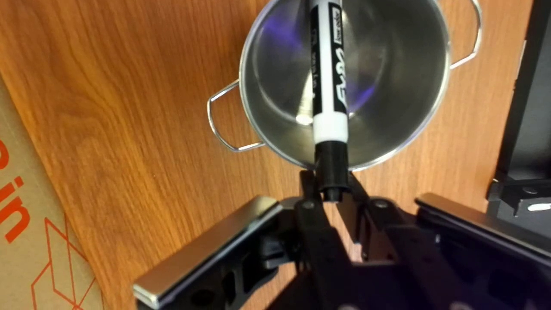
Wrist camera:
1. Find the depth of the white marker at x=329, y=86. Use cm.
approx. 16cm
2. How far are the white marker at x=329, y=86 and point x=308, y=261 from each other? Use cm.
approx. 10cm
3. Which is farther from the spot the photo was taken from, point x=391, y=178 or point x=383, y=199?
point x=391, y=178
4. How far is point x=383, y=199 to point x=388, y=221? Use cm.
approx. 2cm
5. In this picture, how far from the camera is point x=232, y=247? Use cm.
approx. 10cm
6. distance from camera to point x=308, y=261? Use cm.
approx. 9cm
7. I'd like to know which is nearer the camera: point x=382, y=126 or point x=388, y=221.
point x=388, y=221
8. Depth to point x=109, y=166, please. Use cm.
approx. 23cm
